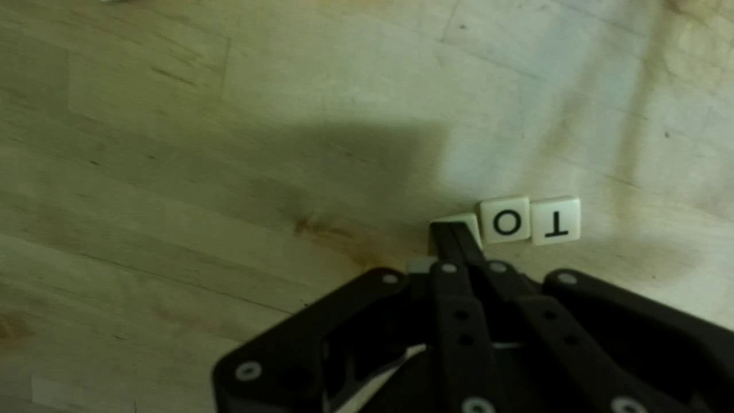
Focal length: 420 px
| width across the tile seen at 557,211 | 1.9 centimeters |
